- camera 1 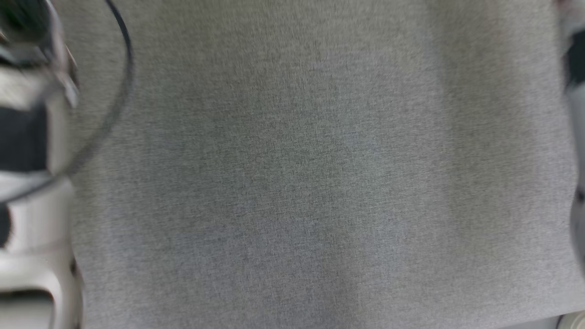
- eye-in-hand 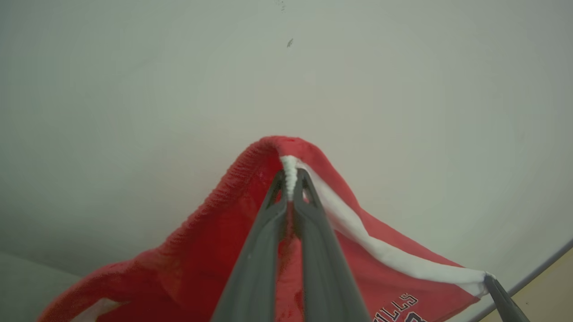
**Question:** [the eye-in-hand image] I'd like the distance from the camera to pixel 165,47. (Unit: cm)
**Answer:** 22.0 cm.

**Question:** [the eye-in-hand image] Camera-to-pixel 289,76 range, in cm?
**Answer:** 29.1 cm.

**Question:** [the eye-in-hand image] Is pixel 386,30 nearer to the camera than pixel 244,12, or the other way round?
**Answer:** Pixel 244,12.

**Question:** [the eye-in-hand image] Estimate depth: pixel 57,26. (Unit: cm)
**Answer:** 18.0 cm.

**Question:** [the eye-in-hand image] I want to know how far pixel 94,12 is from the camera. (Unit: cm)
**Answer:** 18.4 cm.

